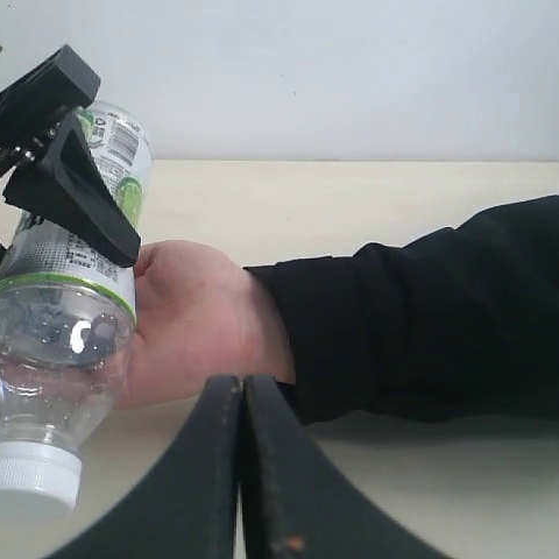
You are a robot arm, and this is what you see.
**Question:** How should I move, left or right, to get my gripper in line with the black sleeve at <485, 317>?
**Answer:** right

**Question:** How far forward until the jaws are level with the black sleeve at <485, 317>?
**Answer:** approximately 15.1 centimetres

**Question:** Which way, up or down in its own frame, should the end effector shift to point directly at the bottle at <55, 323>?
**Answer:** down

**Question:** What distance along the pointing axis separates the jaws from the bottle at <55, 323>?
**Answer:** approximately 8.4 centimetres

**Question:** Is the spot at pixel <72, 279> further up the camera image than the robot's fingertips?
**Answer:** yes

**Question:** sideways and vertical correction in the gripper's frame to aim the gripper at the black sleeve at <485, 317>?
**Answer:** right 12.0 centimetres, down 5.2 centimetres

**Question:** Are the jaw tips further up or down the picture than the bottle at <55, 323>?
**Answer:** down

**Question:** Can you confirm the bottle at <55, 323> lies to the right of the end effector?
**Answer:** no

